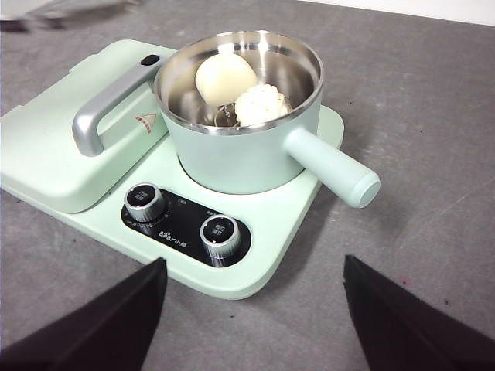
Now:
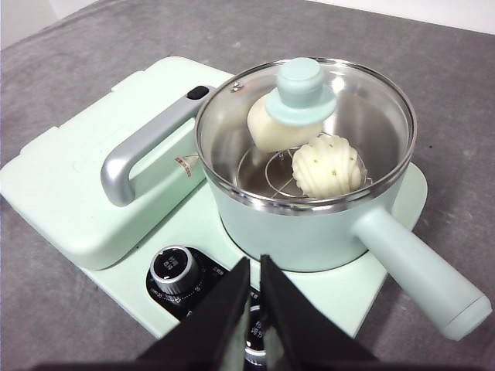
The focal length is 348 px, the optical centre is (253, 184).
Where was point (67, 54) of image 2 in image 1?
[17, 51]
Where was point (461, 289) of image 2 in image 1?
[356, 169]
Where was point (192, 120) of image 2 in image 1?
[148, 83]
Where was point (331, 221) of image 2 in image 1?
[266, 137]
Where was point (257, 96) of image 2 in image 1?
[203, 59]
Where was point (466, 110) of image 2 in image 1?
[378, 73]
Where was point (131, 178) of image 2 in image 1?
[99, 133]
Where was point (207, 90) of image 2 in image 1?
[158, 57]
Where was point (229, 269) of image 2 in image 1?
[191, 199]
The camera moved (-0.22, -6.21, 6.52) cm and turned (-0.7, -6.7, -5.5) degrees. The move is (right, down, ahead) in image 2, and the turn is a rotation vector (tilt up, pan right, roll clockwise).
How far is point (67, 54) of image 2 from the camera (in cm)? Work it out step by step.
Same point in image 1: (17, 51)
Lens distortion: small
Without the rotation = (17, 51) rotated by (0.7, 6.7, 5.5) degrees = (84, 36)
Shift in y = 36 - 54 = -18 px
Pixels from centre = 36 - 184 = -148 px
Depth = (focal length * move down - pixels from centre * move ahead) / shift = (348 * (-6.21) - (-148) * 6.52) / (-18) = (-2161.08 - (-964.96)) / (-18) = -1196.12 / (-18) = 66.5 cm
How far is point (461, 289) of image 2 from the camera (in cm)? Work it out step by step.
Same point in image 1: (356, 169)
Lens distortion: small
Without the rotation = (356, 169) rotated by (0.7, 6.7, 5.5) degrees = (403, 176)
Shift in y = 176 - 289 = -113 px
Pixels from centre = 176 - 184 = -8 px
Depth = (focal length * move down - pixels from centre * move ahead) / shift = (348 * (-6.21) - (-8) * 6.52) / (-113) = (-2161.08 - (-52.16)) / (-113) = -2108.92 / (-113) = 18.7 cm
